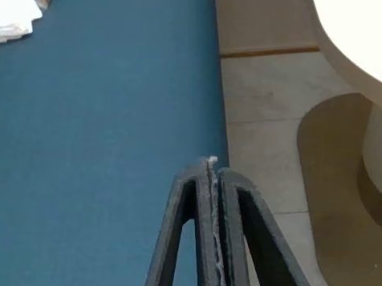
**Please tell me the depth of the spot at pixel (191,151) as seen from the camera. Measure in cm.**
76.2

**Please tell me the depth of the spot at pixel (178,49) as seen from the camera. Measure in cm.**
96.1

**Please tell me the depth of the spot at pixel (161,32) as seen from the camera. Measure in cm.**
100.8

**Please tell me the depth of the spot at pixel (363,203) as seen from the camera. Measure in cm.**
122.8

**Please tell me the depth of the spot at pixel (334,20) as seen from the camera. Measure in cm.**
44.7

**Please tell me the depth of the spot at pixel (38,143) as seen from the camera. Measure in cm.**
80.3

